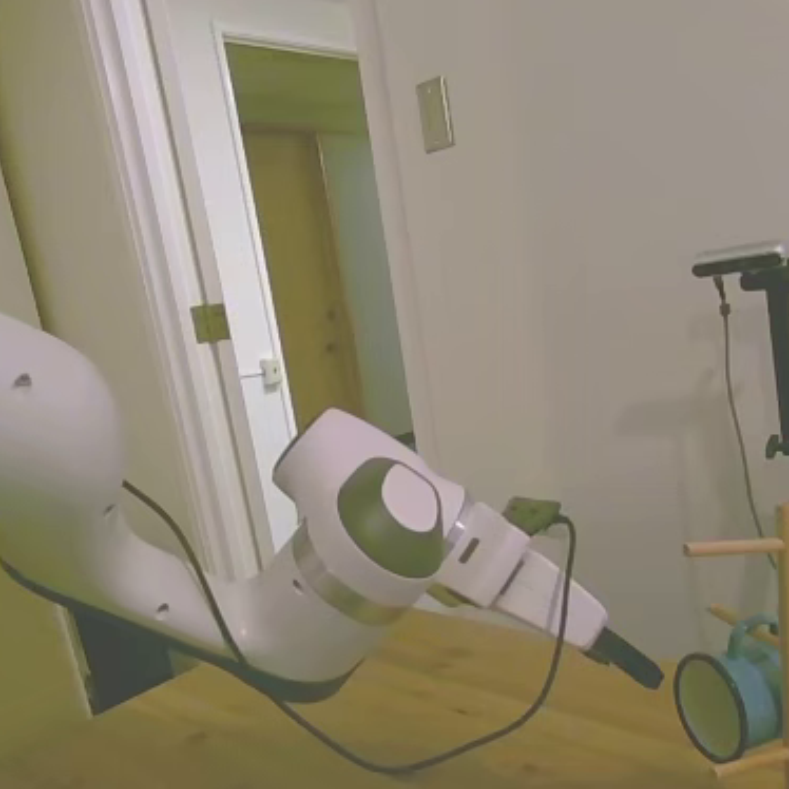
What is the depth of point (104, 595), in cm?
49.7
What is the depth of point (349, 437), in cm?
60.6
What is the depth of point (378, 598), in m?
0.538
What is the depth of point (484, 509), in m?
0.640
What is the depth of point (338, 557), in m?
0.528
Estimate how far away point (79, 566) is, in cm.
46.9
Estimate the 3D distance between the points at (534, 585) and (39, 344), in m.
0.347
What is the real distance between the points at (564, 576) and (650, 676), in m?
0.144
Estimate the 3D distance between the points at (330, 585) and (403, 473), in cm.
9.7
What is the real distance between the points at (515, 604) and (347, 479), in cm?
15.0
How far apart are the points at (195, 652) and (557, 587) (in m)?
0.254
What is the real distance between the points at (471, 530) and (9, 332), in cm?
33.4
